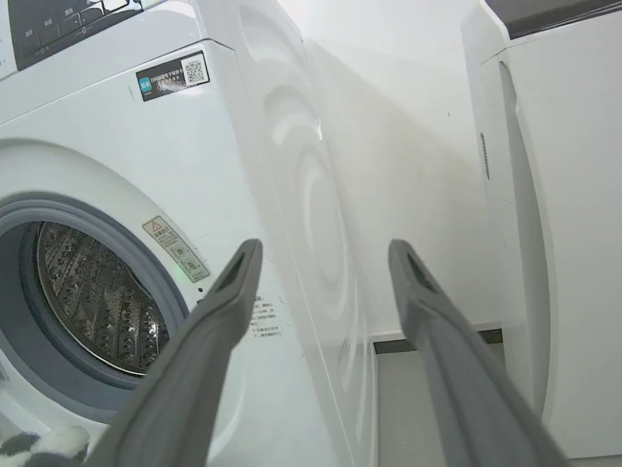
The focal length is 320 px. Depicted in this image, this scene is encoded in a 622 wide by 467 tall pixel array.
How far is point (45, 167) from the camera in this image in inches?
13.55

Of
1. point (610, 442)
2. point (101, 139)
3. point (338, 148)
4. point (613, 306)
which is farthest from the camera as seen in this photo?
point (338, 148)

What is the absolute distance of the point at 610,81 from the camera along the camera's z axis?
0.332 metres

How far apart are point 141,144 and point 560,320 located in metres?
0.555

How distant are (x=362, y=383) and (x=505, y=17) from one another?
613 millimetres

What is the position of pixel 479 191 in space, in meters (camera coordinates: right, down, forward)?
(0.390, -0.097, 0.727)

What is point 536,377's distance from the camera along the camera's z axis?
51.7cm

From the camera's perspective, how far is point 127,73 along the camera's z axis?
0.905 feet

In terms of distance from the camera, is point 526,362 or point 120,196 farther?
point 526,362

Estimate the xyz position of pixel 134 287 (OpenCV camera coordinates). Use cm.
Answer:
(-36.4, 11.1, 66.0)

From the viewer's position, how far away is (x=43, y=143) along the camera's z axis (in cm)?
32.3

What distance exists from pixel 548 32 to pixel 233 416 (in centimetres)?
57.4

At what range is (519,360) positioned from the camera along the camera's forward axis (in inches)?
22.31

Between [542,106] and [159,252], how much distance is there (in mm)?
469

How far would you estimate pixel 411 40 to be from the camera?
0.677 metres

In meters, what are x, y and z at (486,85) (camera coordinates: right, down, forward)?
(0.251, -0.212, 0.445)

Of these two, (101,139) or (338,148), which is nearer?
(101,139)

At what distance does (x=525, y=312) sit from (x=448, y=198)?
33.2cm

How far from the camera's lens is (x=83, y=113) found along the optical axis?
29.7cm

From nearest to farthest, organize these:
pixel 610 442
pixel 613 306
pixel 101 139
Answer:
1. pixel 101 139
2. pixel 613 306
3. pixel 610 442

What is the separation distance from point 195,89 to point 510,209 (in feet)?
1.456

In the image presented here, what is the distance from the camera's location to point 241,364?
1.161 ft

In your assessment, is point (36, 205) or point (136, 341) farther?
point (136, 341)
